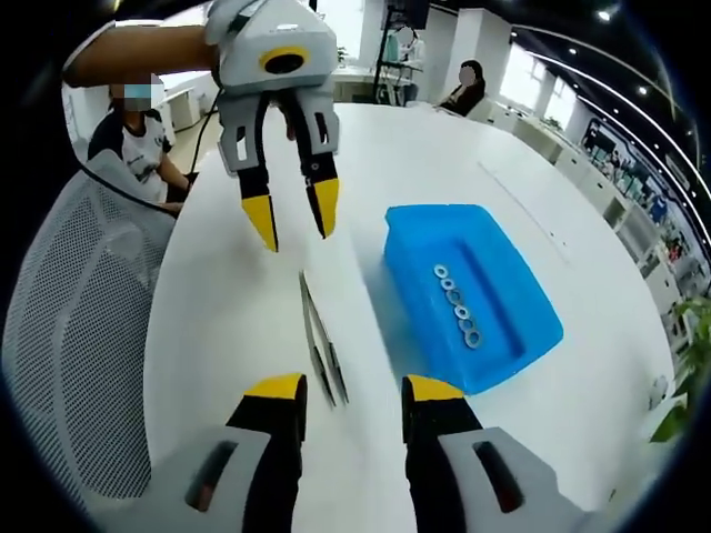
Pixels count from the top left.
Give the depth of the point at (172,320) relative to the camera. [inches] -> Looks like 6.6 inches.
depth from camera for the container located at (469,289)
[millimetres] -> I'd say 222 millimetres.
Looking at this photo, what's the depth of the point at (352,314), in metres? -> Approximately 0.197 metres.
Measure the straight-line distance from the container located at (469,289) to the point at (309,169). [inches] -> The distance is about 7.4 inches.
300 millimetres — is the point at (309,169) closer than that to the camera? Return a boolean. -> true
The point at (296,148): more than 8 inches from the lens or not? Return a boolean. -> true
